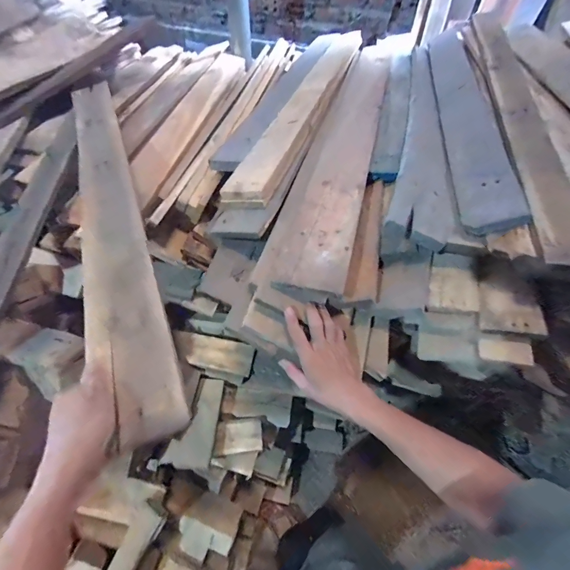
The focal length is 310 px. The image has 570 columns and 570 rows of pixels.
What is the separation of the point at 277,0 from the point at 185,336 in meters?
1.729

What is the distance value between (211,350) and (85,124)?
698 millimetres

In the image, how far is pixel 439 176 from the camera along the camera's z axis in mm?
640

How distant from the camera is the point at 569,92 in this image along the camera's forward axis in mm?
795

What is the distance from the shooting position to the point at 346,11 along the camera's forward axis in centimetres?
157.8

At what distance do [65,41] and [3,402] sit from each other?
1153mm

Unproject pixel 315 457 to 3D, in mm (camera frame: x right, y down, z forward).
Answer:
(128, 722, 1305)

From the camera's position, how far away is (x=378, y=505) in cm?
126.4

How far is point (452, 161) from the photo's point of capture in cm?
67.6

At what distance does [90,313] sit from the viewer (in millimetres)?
440

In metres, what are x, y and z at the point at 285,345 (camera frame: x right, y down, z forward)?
(0.000, 0.100, 0.519)

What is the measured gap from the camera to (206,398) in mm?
893

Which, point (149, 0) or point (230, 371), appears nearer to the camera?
point (230, 371)

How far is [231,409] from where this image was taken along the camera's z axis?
94.4 centimetres

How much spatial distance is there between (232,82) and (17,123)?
0.775 metres

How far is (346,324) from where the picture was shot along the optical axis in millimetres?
555

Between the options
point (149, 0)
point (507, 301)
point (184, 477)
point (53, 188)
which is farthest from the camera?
point (149, 0)

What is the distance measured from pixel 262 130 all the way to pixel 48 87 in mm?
712

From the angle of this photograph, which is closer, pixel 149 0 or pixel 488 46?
pixel 488 46

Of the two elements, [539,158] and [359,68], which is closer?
[539,158]

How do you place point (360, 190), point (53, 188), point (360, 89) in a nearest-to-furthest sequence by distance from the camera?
1. point (360, 190)
2. point (53, 188)
3. point (360, 89)

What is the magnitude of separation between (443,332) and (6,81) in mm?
1369

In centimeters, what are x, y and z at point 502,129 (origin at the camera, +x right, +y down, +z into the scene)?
(47.0, -33.6, 67.6)
